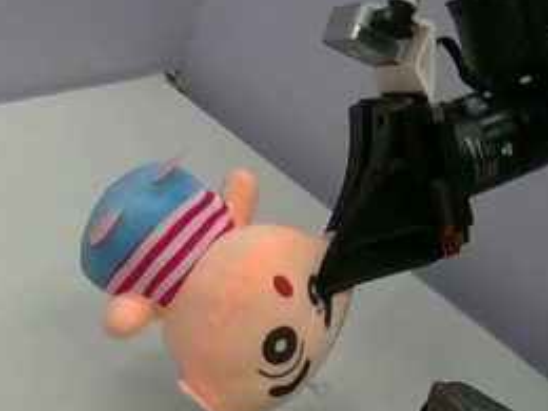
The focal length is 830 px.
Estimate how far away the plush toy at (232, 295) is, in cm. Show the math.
Actual size ≈ 16.5 cm
Endpoints: (104, 193), (319, 365)
Apparent size = √((319 − 104)² + (365 − 193)²) = 275 px
Distance = focal length × actual size ÷ apparent size = 830 × 16.5 ÷ 275 = 49.8 cm
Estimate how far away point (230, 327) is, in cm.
46.0
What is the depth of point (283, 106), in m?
1.041
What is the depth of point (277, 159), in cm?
107.5
